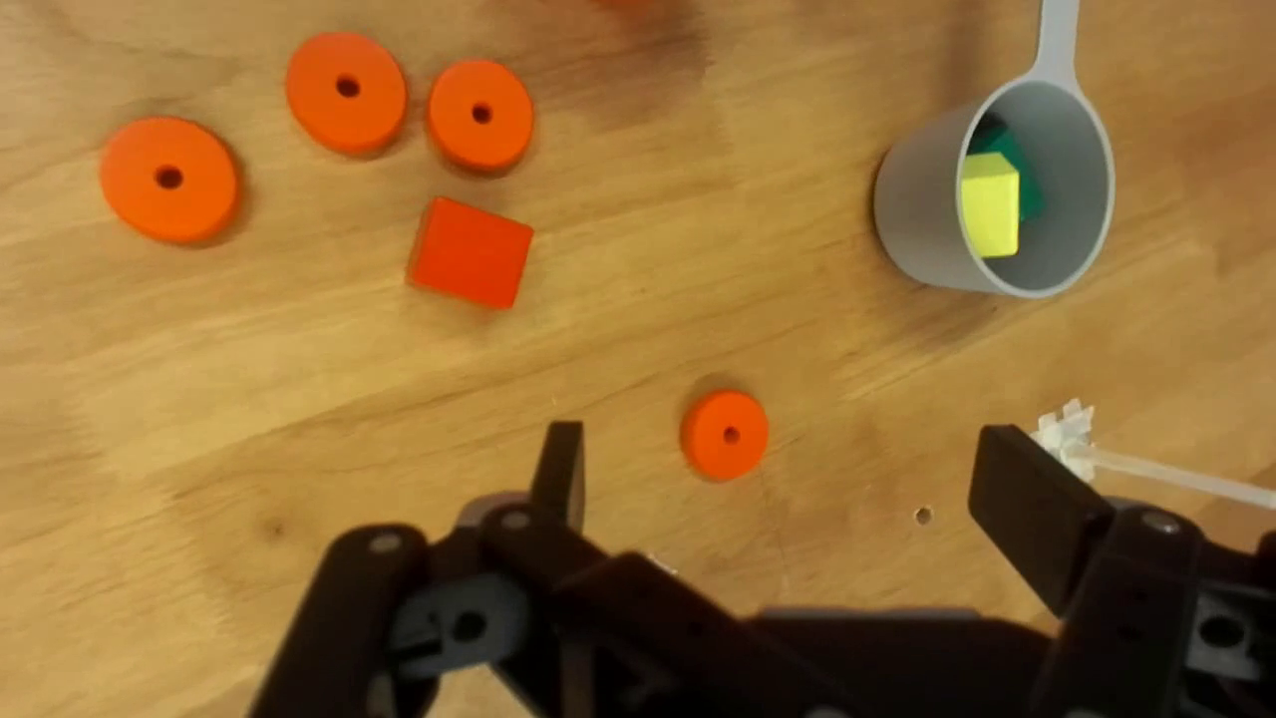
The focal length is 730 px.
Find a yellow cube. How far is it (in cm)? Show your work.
Location: (990, 178)
Edges: (990, 153), (990, 257)
Size in the image = 257 − 153 = 104 px
Physical size ≈ 4.2 cm
Depth = focal length × physical size / size in the image = 730 × 4.2 / 104 = 29.5 cm
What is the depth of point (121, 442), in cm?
22.7
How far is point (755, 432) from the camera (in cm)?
30.3
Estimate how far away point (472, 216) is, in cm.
23.0
